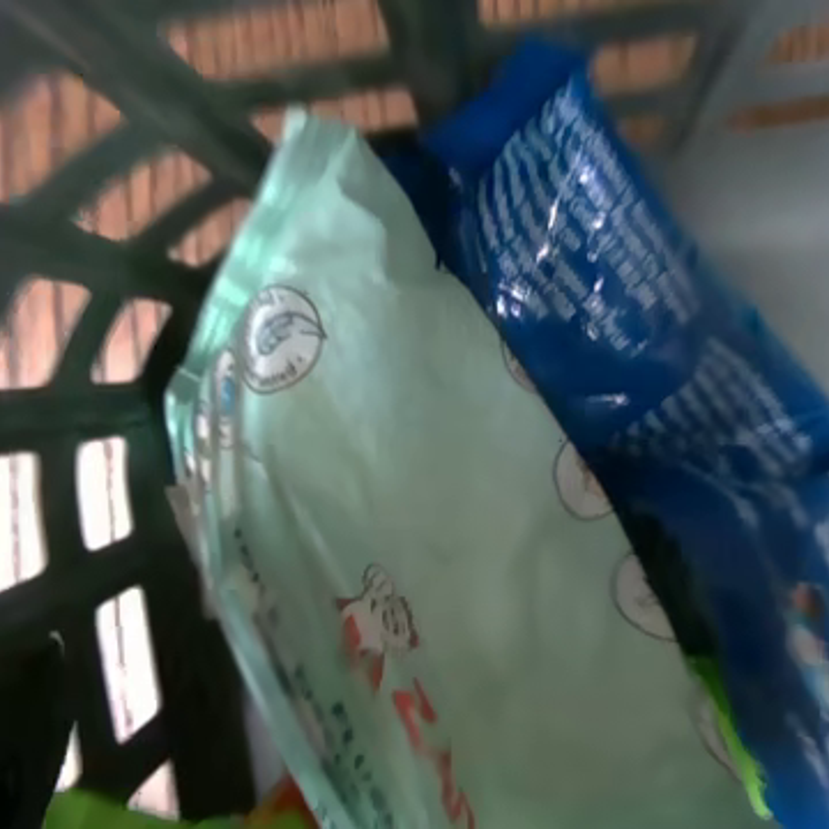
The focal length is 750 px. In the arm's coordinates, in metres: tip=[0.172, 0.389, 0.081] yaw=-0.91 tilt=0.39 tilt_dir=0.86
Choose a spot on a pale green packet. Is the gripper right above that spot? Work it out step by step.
Pale green packet: at (452, 574)
Going straight down, the gripper lands at: (447, 679)
Offset right in the picture: about 0.000 m
Offset up in the picture: about 0.013 m
Picture right, in the arm's axes = (cos(yaw), sin(yaw)) = (cos(-0.91), sin(-0.91)) = (0.614, -0.790)
Picture up, in the arm's axes = (-sin(yaw), cos(yaw)) = (0.790, 0.614)
Move = offset right * picture right + offset up * picture up = 0.000 * (0.614, -0.790) + 0.013 * (0.790, 0.614) = (0.010, 0.008) m
Target = tip + move = (0.172, 0.389) + (0.010, 0.008) = (0.182, 0.397) m
Distance to move = sqrt(0.010^2 + 0.008^2) = 0.013 m
Lined up (within 0.02 m)? 0.013 < 0.02, so yes
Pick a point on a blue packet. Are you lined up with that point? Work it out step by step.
Blue packet: at (682, 346)
Going straight down, the gripper lands at: (447, 679)
Offset right in the picture: about 0.031 m
Offset up in the picture: about 0.043 m
Picture right, in the arm's axes = (cos(yaw), sin(yaw)) = (cos(-0.91), sin(-0.91)) = (0.614, -0.790)
Picture up, in the arm's axes = (-sin(yaw), cos(yaw)) = (0.790, 0.614)
Move = offset right * picture right + offset up * picture up = 0.031 * (0.614, -0.790) + 0.043 * (0.790, 0.614) = (0.053, 0.002) m
Target = tip + move = (0.172, 0.389) + (0.053, 0.002) = (0.225, 0.391) m
Distance to move = sqrt(0.053^2 + 0.002^2) = 0.053 m
Lined up (within 0.02 m)? 0.053 >= 0.02, so no
